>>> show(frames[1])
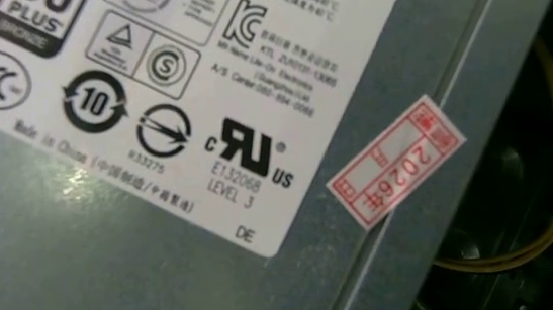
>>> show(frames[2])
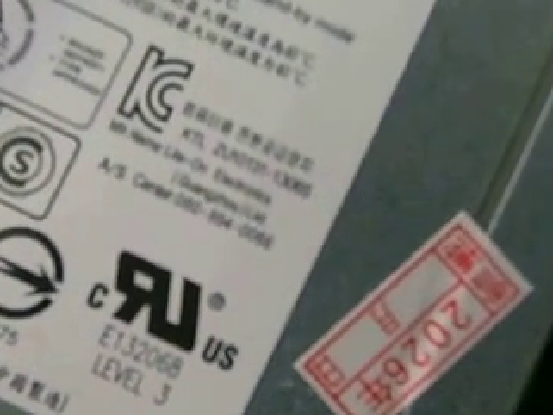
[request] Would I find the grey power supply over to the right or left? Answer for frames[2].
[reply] right
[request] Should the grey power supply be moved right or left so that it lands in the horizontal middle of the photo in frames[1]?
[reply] left
